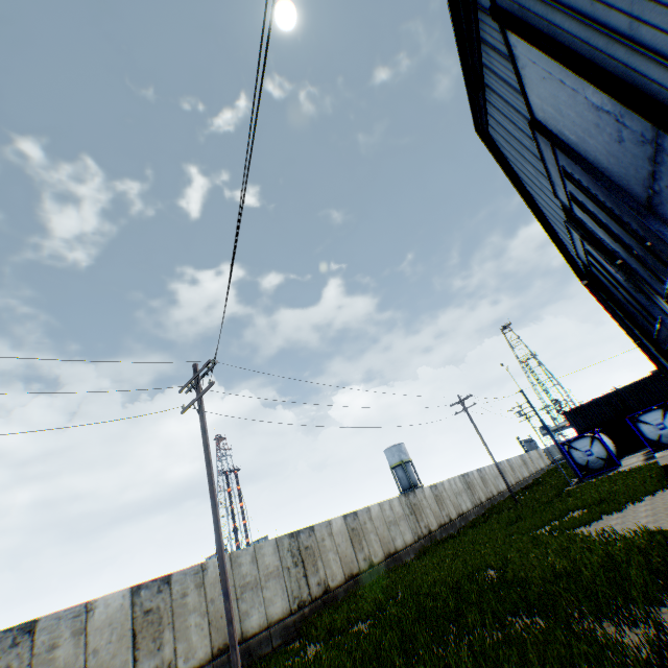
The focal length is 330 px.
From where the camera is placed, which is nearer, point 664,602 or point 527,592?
point 664,602

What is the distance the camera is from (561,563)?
946 cm

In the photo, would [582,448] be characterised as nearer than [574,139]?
No

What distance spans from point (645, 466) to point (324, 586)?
1981 centimetres

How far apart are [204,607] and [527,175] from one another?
900 inches

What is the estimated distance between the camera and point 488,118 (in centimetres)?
1475

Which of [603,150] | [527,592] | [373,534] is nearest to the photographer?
[603,150]

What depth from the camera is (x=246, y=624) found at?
12.8m

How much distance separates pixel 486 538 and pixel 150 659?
49.7ft

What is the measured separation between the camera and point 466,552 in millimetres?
15383

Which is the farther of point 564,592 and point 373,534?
point 373,534

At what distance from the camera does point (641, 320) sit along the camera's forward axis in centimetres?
1600

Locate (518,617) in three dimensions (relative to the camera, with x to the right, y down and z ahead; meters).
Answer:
(4.27, 6.58, 7.75)

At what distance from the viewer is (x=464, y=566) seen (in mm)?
12906

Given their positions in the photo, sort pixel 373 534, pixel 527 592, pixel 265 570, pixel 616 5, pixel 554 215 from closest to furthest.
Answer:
pixel 616 5 < pixel 527 592 < pixel 265 570 < pixel 554 215 < pixel 373 534

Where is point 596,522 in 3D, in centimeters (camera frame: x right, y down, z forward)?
(1068, 767, 1359)

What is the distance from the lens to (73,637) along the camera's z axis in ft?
31.6

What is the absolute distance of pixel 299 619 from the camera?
14211 millimetres

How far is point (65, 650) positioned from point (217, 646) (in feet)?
15.5

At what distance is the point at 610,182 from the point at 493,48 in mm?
4746

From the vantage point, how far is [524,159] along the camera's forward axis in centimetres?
1439

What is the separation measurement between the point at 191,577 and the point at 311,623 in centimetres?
507

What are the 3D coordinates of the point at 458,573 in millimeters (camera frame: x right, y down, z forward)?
(4712, 9049, 12617)
